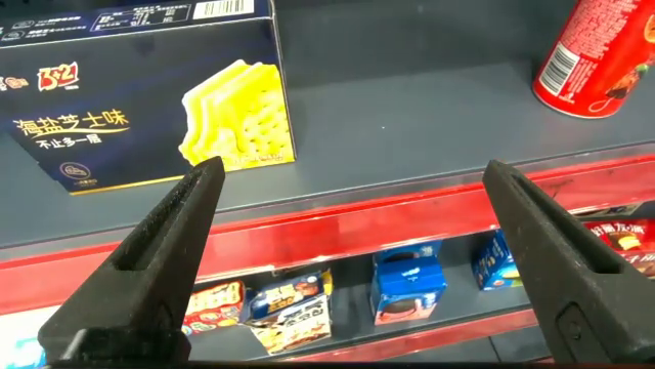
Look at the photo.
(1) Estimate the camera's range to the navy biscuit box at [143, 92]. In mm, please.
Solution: 182 mm
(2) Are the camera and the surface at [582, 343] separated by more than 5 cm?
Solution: yes
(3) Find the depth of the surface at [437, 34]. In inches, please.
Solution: 13.6 in
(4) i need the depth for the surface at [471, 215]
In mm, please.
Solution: 241 mm
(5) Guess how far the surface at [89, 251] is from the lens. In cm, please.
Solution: 20.7 cm
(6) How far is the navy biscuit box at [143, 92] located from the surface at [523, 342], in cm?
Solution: 95.8 cm
